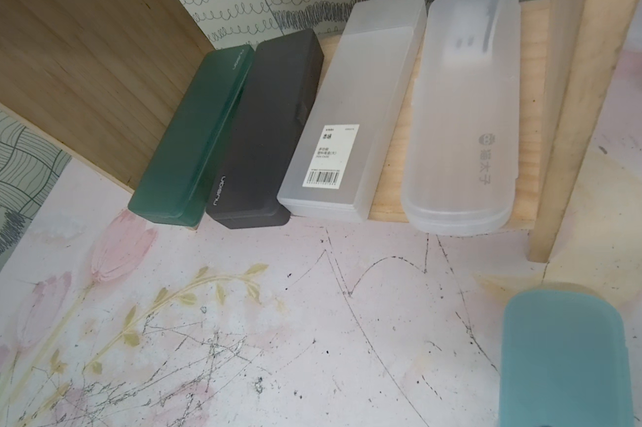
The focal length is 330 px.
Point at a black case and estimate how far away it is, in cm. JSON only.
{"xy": [277, 99], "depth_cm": 30.2}
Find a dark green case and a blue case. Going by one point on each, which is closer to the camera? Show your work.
Dark green case: pixel (172, 191), depth: about 30.3 cm
Blue case: pixel (566, 360), depth: about 21.9 cm
Depths: 21.9 < 30.3
Closer: blue case
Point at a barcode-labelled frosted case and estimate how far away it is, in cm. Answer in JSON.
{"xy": [349, 127], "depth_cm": 25.8}
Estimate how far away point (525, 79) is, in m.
0.255
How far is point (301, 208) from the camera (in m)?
0.254
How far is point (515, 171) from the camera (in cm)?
21.1
